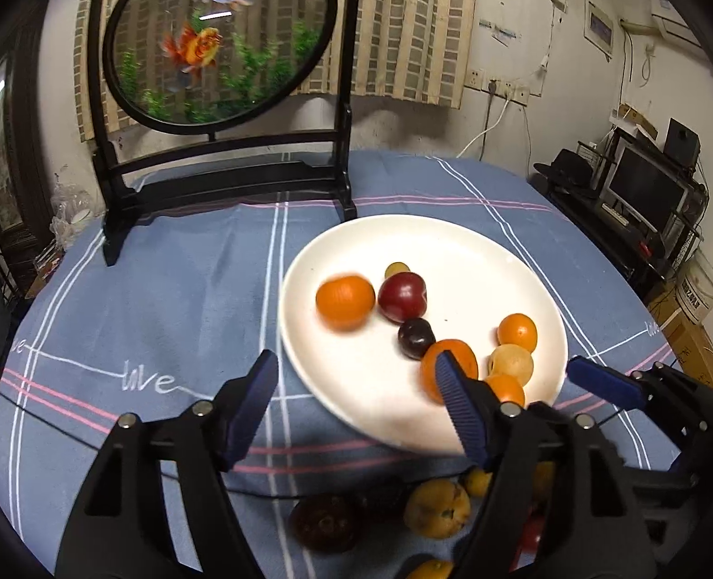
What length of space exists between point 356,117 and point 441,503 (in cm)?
104.4

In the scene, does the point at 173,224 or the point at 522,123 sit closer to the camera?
the point at 173,224

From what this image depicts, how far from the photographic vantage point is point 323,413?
17.4 cm

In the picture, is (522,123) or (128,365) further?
(522,123)

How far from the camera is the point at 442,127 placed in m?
0.909

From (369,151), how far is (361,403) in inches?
19.61

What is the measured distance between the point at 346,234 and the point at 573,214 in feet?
3.532

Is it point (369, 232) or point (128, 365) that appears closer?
point (128, 365)

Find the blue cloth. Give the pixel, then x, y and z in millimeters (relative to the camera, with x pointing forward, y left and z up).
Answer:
[173, 310], at (225, 174, -21)

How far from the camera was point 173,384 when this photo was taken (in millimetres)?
169

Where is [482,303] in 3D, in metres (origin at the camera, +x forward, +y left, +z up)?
(0.259, -0.125, -0.015)

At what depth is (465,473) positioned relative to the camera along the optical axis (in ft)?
0.476

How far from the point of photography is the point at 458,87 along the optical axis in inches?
27.14

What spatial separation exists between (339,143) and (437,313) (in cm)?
24.6

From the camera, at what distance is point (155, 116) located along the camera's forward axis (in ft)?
0.758

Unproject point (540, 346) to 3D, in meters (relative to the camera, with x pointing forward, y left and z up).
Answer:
(0.212, -0.168, -0.053)

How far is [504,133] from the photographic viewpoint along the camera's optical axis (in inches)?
36.71

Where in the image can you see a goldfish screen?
(214, 55)

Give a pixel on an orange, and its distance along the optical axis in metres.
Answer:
(345,302), 0.200 metres

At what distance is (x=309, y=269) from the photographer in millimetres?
246
